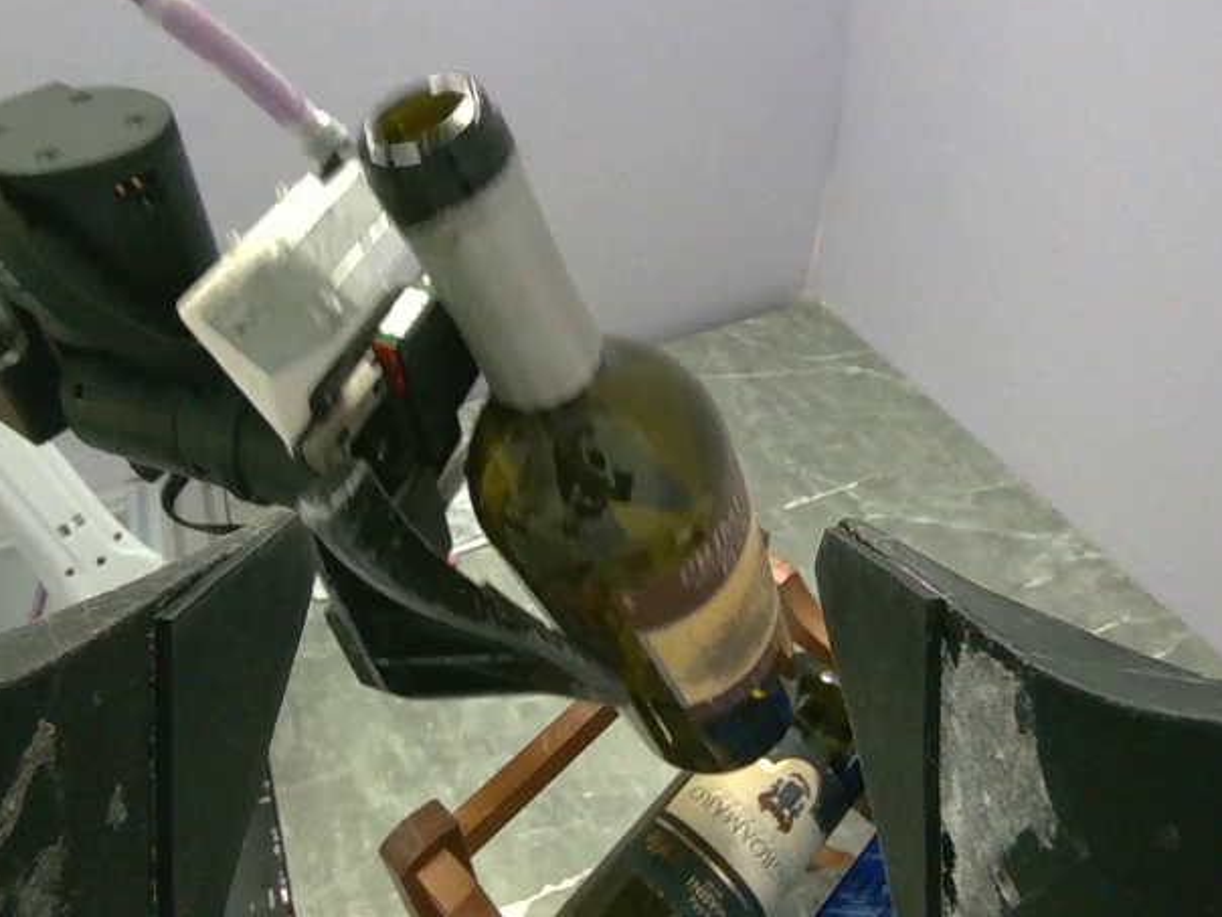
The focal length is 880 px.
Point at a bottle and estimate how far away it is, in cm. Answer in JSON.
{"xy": [603, 476], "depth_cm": 21.6}
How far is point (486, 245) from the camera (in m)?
0.173
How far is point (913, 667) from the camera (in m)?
0.104
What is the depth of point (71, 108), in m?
0.254
